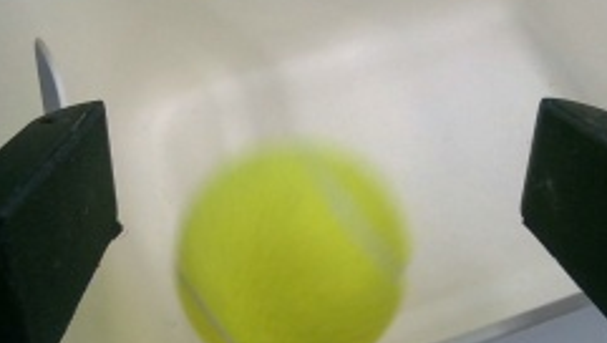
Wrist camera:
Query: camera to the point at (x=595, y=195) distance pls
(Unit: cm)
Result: 8.9 cm.
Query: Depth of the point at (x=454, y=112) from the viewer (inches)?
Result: 11.3 in.
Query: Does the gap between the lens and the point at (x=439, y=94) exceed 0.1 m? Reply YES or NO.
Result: YES.
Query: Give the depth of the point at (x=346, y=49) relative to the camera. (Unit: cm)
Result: 29.5 cm.
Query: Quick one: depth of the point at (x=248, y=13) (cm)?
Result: 26.1 cm.
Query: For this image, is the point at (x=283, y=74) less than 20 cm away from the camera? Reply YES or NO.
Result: NO.
